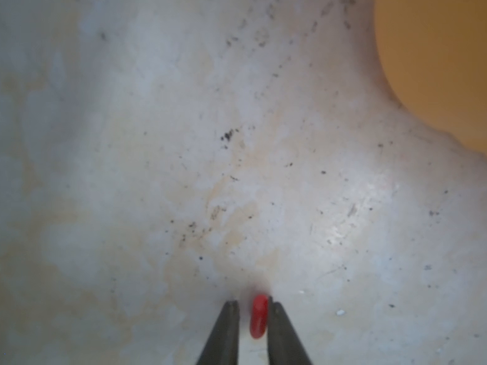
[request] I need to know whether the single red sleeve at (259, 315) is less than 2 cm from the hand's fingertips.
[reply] yes
